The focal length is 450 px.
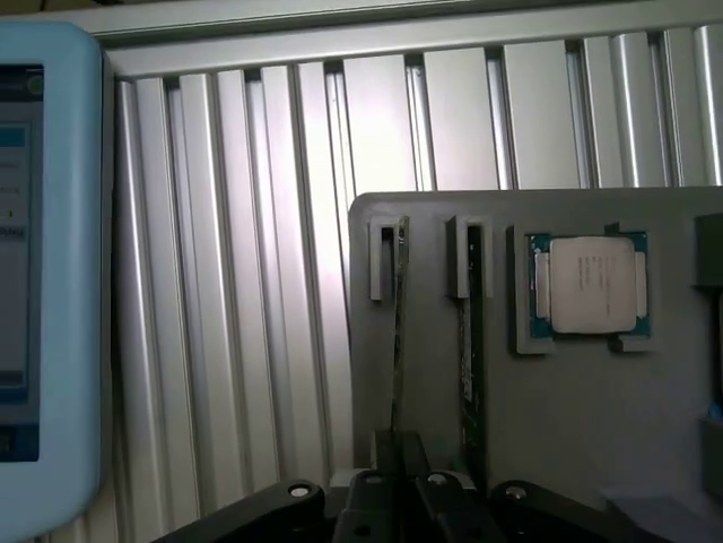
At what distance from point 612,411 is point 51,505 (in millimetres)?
243

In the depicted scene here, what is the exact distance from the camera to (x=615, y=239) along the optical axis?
0.19m

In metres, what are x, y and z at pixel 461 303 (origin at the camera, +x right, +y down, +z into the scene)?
(0.045, 0.012, 0.199)

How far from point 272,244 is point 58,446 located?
0.399 ft

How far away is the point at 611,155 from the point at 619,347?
0.305ft

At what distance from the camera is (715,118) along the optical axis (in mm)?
216

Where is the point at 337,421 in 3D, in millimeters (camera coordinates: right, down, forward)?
(-11, 69, 214)

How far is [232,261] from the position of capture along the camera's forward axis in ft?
0.71

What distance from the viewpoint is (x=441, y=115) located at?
217 mm

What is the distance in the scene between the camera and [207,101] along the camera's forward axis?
21.9 centimetres

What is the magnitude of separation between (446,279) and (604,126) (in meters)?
0.11

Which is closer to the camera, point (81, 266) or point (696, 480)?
point (81, 266)

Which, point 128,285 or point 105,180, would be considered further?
point 128,285

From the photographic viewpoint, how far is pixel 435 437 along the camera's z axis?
0.20 m

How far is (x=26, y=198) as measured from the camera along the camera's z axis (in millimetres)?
184

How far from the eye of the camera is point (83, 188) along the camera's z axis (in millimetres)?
183

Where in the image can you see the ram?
(398,327)

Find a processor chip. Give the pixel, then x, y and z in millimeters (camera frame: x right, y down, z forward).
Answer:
(590, 282), at (100, 2, 192)

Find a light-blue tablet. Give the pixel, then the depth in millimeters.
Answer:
(46, 282), 180 millimeters

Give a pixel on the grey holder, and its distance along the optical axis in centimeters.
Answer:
[564, 430], 20.5 centimeters
